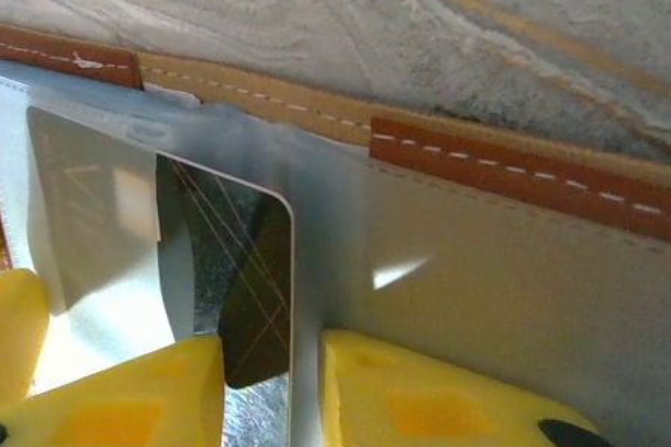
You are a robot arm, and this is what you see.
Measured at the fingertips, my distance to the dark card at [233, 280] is 15 millimetres.
